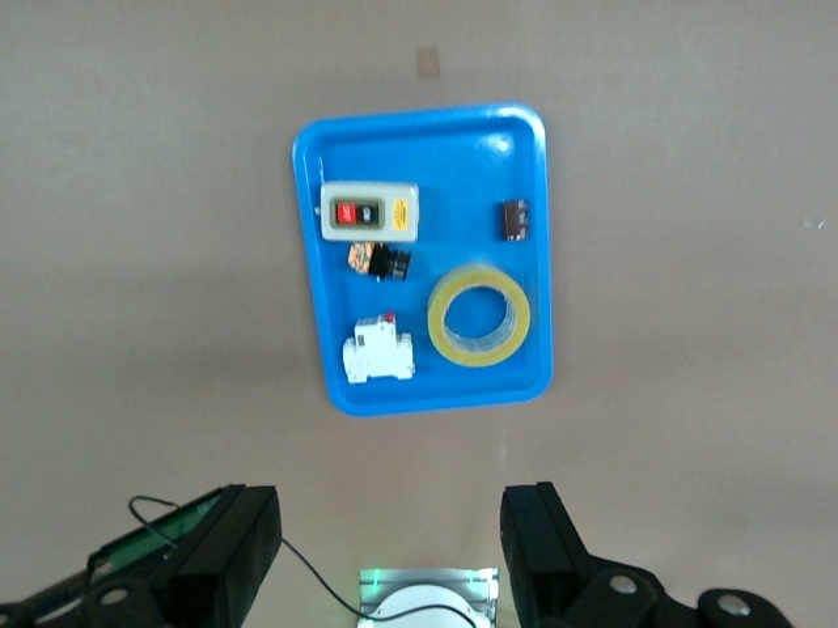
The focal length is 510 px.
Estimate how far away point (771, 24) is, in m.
0.527
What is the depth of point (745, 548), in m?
0.709
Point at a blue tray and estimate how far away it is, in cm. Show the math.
Pixel: (473, 157)
Endpoints: (415, 112), (444, 406)
Size in the image = sqrt((444 - 415)**2 + (406 - 112)**2) = 295 px
True size ~ 33.3 cm
Depth = focal length * true size / size in the image = 510 * 33.3 / 295 = 57.6 cm
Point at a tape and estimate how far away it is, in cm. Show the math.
Pixel: (487, 349)
Endpoints: (479, 264), (479, 366)
Size in the image = 366 - 264 = 102 px
True size ~ 11.6 cm
Depth = focal length * true size / size in the image = 510 * 11.6 / 102 = 58.0 cm
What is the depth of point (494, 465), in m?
0.664
